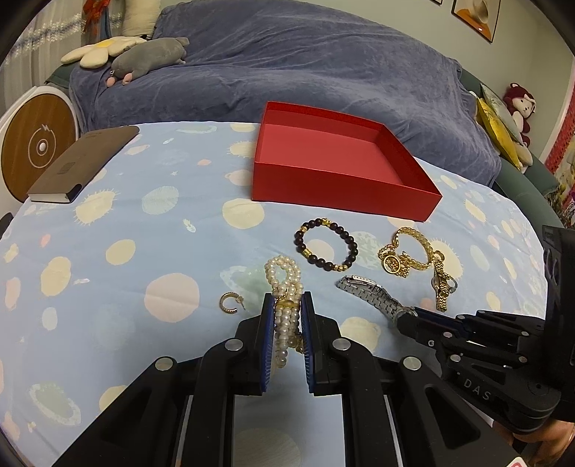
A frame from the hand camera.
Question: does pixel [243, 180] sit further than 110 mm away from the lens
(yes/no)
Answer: Yes

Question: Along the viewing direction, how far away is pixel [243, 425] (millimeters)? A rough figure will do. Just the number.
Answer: 109

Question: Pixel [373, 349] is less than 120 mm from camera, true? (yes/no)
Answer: No

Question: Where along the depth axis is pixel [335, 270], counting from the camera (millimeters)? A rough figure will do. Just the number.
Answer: 208

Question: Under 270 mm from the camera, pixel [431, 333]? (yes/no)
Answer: Yes

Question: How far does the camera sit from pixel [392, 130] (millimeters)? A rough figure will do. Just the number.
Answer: 785

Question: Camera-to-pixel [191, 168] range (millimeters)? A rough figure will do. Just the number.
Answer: 281

